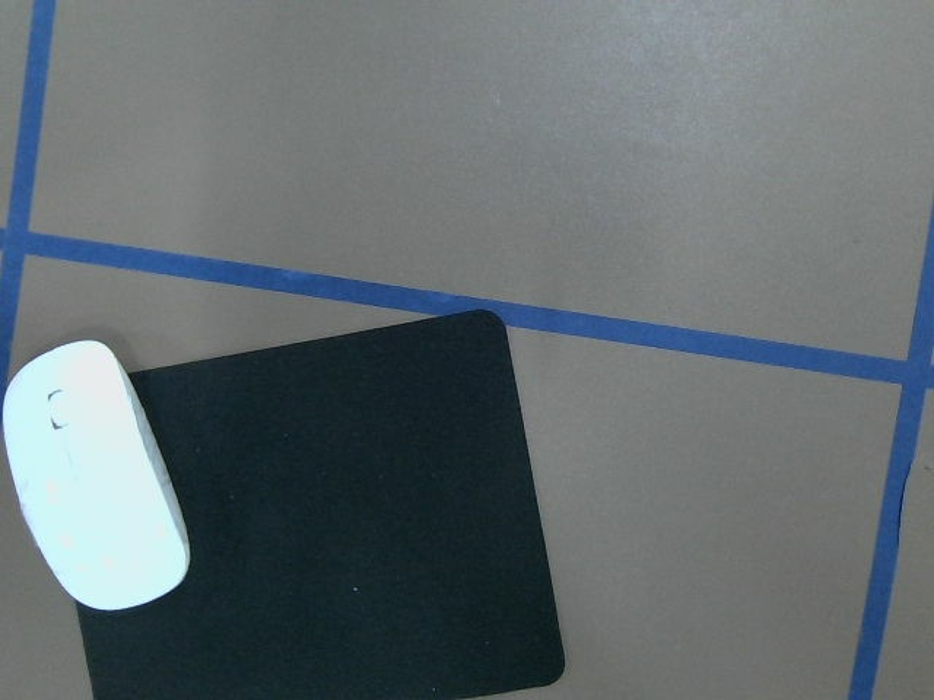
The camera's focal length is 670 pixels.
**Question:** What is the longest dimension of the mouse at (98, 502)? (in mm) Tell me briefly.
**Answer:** Roughly 113 millimetres at its longest.

